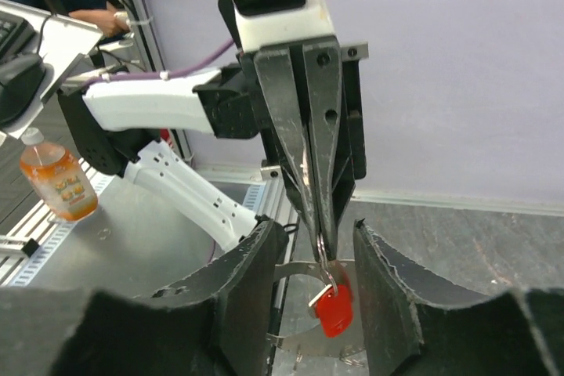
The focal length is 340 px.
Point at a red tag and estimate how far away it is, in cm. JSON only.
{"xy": [334, 312], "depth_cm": 18.7}
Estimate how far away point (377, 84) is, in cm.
66.2
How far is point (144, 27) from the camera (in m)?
0.605
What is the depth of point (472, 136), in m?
0.721
